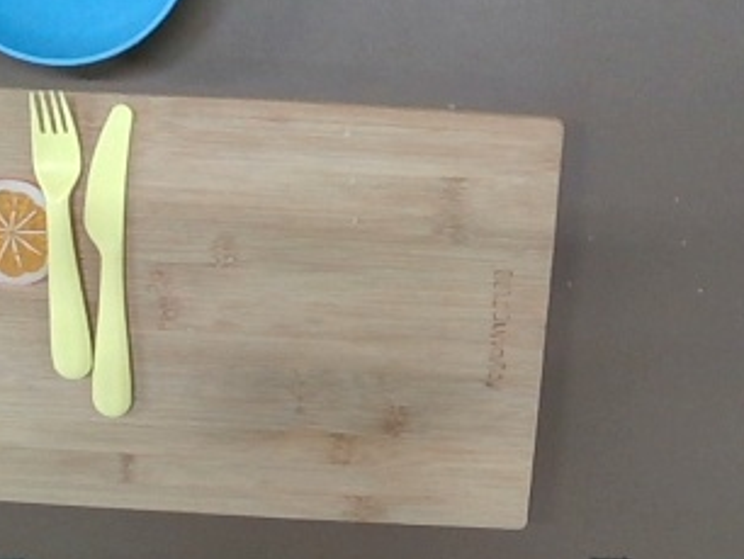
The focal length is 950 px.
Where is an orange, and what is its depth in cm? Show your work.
Pixel: (3, 215)
Edge pixels: (4, 181), (4, 283)
Apparent size = 283 - 181 = 102 px
Physical size ~ 5.6 cm
Distance from the camera = focal length * physical size / apparent size = 950 * 5.6 / 102 = 52.2 cm
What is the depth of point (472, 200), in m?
0.506
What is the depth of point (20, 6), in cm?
47.6
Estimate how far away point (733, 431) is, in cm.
54.1
